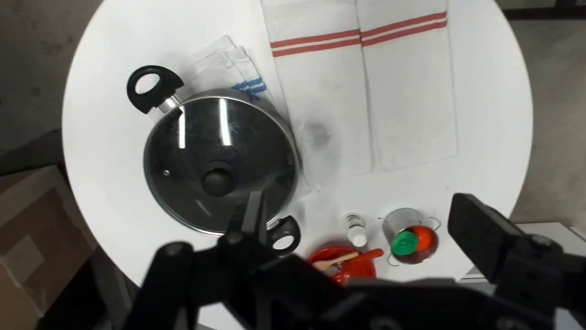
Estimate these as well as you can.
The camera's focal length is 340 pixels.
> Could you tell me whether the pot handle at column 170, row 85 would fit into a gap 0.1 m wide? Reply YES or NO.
YES
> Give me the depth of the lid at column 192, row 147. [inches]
20.3 in
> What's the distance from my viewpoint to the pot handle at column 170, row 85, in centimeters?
49.0 cm
